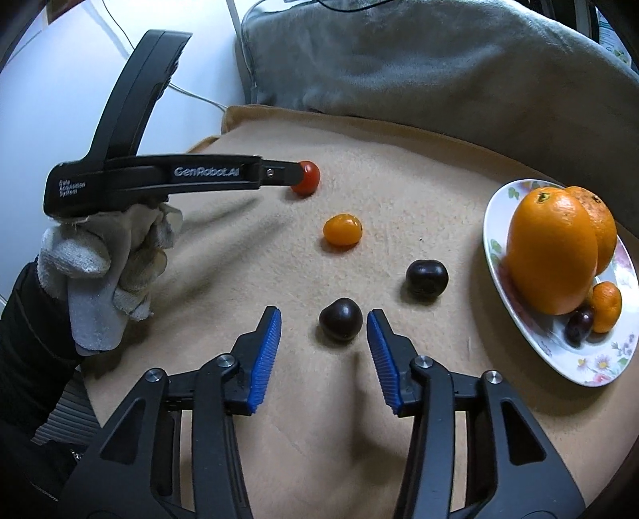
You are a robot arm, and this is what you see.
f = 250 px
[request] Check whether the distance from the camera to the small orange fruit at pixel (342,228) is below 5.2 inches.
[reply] No.
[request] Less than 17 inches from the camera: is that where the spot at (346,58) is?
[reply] Yes.
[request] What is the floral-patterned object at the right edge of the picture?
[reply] It is a white plate holding several pieces of fruit.
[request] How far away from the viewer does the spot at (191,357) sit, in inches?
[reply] Roughly 5.6 inches.
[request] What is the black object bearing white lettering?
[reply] It is a mechanical arm or tool marked "GenRobot.AI".
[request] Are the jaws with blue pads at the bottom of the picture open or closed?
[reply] They are open.
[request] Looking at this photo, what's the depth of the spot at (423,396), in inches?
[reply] Roughly 2.4 inches.
